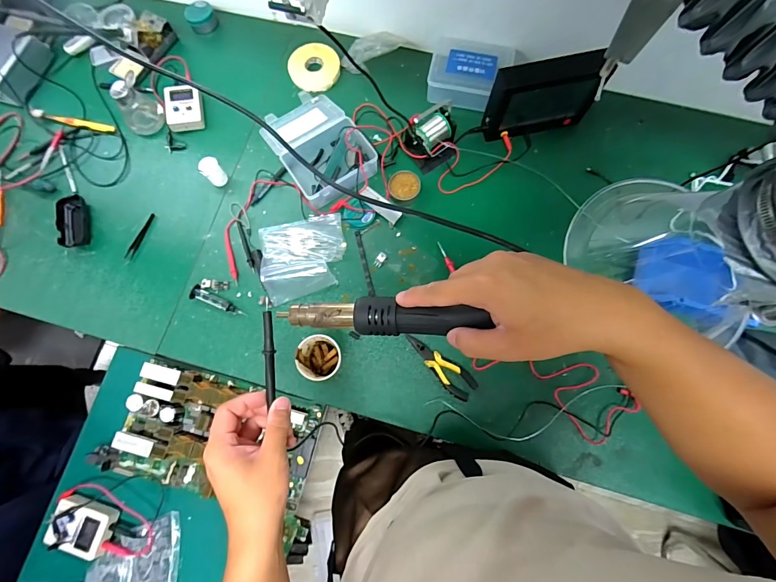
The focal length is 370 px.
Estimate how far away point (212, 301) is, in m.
0.707
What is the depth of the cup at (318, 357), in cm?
65.0
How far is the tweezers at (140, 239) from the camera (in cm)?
76.4
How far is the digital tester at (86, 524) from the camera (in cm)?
62.3
